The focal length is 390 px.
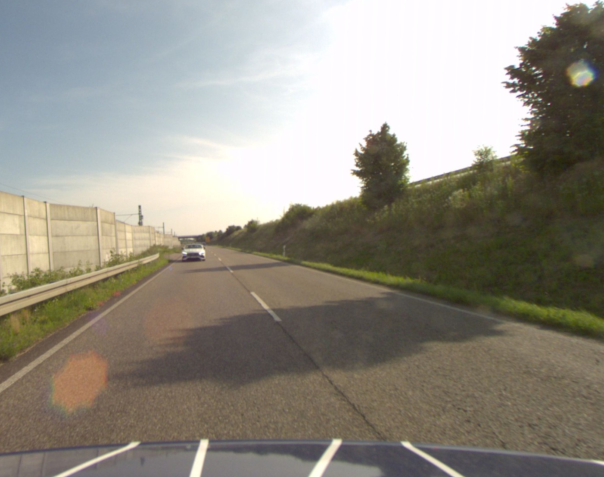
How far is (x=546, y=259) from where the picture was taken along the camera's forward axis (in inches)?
492

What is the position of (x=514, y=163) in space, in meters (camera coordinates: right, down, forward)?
(9.03, -3.35, 20.77)

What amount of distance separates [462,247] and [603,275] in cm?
600

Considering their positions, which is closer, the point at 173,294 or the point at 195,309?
the point at 195,309

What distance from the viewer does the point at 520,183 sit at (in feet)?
60.6

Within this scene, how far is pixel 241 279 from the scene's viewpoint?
15997mm

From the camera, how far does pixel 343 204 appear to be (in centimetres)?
4138

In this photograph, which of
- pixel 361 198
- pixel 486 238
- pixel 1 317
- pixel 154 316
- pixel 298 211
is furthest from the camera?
pixel 298 211

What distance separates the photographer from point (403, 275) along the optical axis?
17038mm

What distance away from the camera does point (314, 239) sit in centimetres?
3651

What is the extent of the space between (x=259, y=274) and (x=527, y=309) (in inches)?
399

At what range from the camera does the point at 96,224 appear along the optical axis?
25033 mm

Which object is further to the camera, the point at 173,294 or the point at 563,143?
the point at 563,143

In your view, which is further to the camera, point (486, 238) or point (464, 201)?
point (464, 201)

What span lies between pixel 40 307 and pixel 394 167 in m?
28.6

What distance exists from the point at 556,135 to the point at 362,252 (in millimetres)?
9861

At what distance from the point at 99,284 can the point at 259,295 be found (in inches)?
206

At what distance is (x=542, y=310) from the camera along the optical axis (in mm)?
10355

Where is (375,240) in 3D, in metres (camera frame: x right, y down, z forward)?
(3.92, 0.13, 25.28)

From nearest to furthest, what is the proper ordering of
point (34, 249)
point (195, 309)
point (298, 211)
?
point (195, 309), point (34, 249), point (298, 211)

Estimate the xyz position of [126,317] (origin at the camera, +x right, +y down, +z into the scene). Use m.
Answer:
(-4.00, 1.79, 8.15)

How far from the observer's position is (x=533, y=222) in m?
15.0

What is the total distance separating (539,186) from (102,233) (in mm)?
24422
